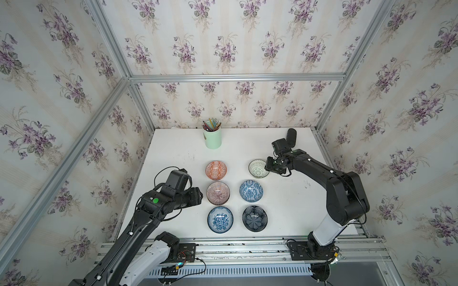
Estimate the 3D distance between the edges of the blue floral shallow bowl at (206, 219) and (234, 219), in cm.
12.6
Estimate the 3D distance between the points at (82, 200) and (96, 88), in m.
0.474
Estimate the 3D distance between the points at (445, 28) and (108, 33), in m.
1.263
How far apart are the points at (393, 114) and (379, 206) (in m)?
0.409
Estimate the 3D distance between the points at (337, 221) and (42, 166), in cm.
90.0
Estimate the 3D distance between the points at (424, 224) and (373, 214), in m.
0.195
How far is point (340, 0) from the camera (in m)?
0.741
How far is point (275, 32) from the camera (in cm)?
83.3
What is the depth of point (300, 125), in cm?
127.1
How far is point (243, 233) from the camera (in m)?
0.778
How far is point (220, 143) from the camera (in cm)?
114.4
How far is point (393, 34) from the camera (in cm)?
72.1
